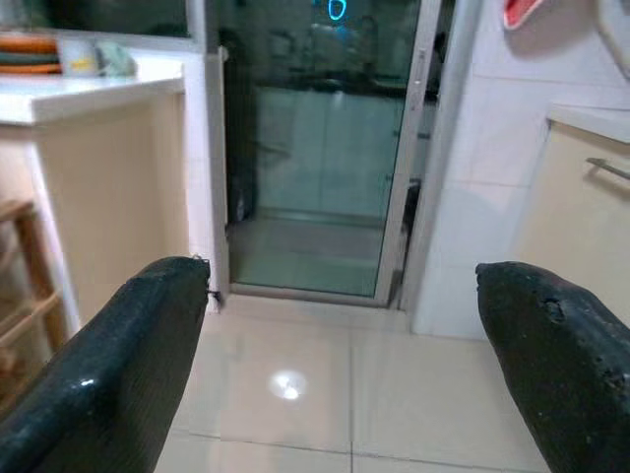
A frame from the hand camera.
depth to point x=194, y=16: 1008 millimeters
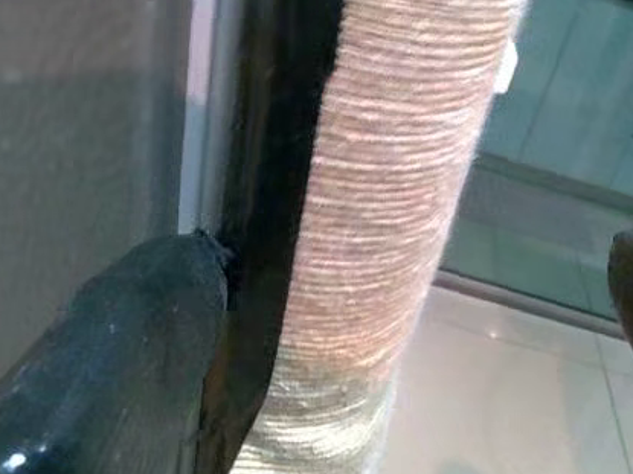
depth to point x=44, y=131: 103 millimeters
